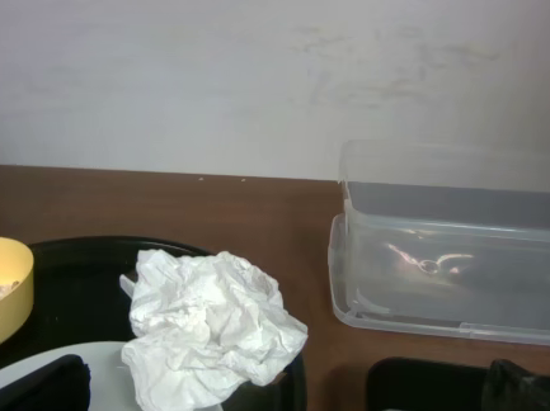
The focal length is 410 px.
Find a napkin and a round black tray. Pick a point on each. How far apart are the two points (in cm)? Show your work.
Napkin: pixel (220, 340), depth ≈ 27.1 cm
Round black tray: pixel (79, 315), depth ≈ 34.7 cm
Gap in the image plane ≈ 13.1 cm
Depth gap = 34.7 − 27.1 = 7.6 cm
Total distance = √(gap in the image plane² + depth gap²) = √(13.1² + 7.6²) = 15.1 cm
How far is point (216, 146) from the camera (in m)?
0.611
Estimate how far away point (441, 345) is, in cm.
33.4
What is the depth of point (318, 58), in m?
0.542
